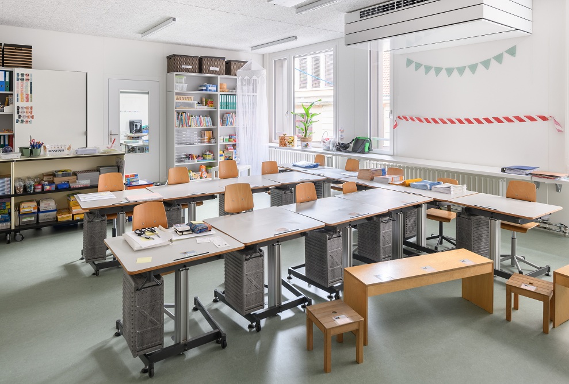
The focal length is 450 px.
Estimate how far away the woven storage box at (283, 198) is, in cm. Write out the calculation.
Edge pixels: (270, 197), (294, 197)
True size ≈ 34.6 cm
Size in pixels = 294 − 270 = 24 px
Depth = focal length × true size ÷ size in pixels = 450 × 34.6 ÷ 24 = 648.8 cm
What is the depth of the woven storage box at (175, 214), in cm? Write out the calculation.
Edge pixels: (166, 202), (170, 227)
True size ≈ 29.5 cm
Size in pixels = √((170 − 166)² + (227 − 202)²) = 25 px
Depth = focal length × true size ÷ size in pixels = 450 × 29.5 ÷ 25 = 531.0 cm
